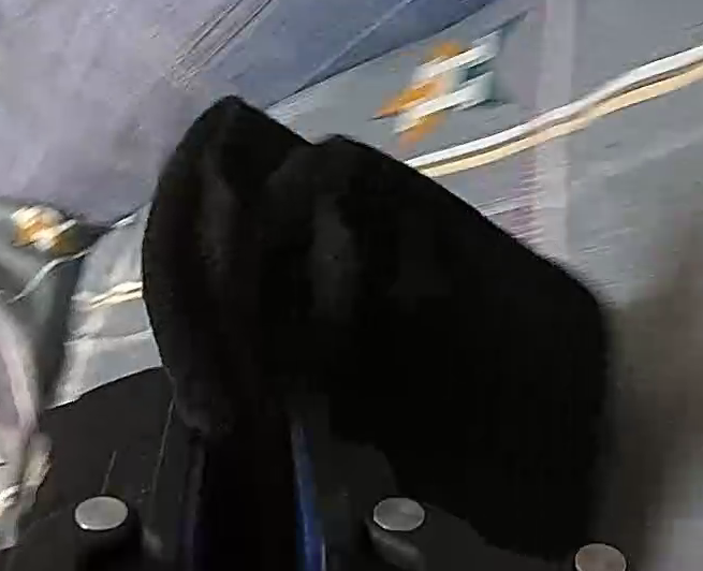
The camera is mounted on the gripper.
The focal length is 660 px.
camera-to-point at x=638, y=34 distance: 27.5 centimetres.
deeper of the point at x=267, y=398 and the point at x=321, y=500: The point at x=267, y=398.
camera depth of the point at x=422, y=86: 39.4 centimetres.
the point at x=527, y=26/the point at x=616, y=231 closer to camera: The point at x=616, y=231.
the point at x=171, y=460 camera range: 9.0 centimetres.
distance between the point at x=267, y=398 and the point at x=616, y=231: 18.5 centimetres.
